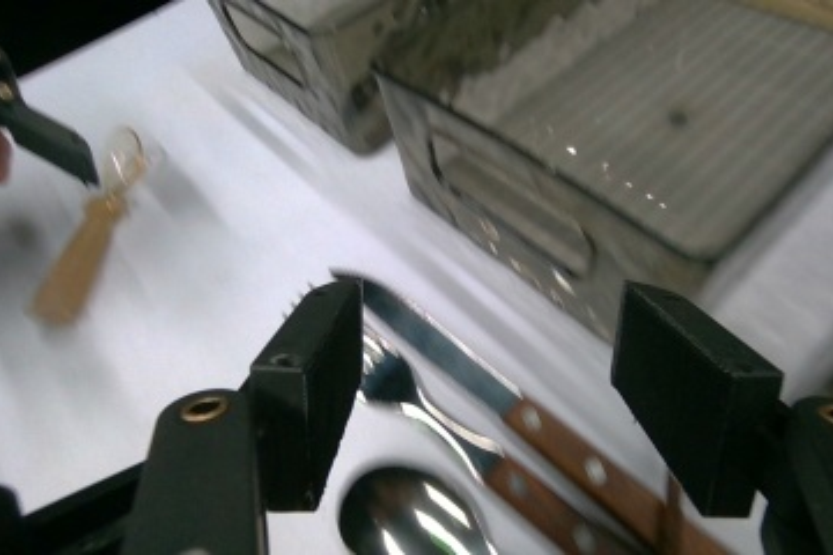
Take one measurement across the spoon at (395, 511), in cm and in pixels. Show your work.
Physical span ≈ 4.4 cm
Edge pixels: (341, 511), (470, 511)
Apparent span = 470 − 341 = 129 px
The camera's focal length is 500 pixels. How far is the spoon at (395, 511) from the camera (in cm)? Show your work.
Distance from the camera = focal length × physical span / apparent span = 500 × 4.4 / 129 = 17.1 cm
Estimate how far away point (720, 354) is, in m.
0.073
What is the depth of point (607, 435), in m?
0.183
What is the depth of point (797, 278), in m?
0.205
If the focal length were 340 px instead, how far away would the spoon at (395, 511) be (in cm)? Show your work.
Distance from the camera = focal length × physical span / apparent span = 340 × 4.4 / 129 = 11.6 cm
